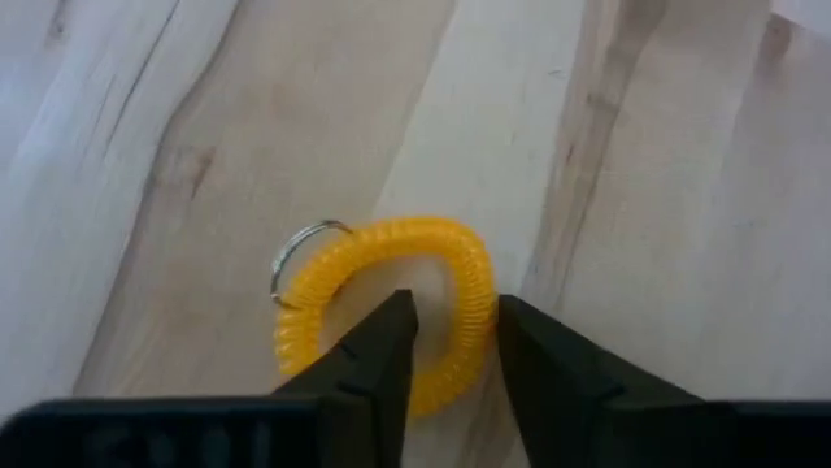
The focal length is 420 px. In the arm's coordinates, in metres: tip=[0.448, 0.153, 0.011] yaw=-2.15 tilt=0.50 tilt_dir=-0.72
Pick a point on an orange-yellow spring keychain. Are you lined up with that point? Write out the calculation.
Orange-yellow spring keychain: pixel (382, 241)
Where the gripper would land: (457, 311)
Error right in the image ≈ -0.019 m
Error up in the image ≈ 0.016 m
Image right, in the arm's axes = (cos(yaw), sin(yaw)) = (cos(-2.15), sin(-2.15)) = (-0.547, -0.837)
Image up, in the arm's axes = (-sin(yaw), cos(yaw)) = (0.837, -0.547)
Move = error right × image right + error up × image up = -0.019 × (-0.547, -0.837) + 0.016 × (0.837, -0.547) = (0.024, 0.007) m
Goal = tip + move = (0.448, 0.153) + (0.024, 0.007) = (0.472, 0.160) m
Distance to move = √(0.024² + 0.007²) = 0.025 m
Lined up (within 0.02 m)? 0.025 ≥ 0.02, so no
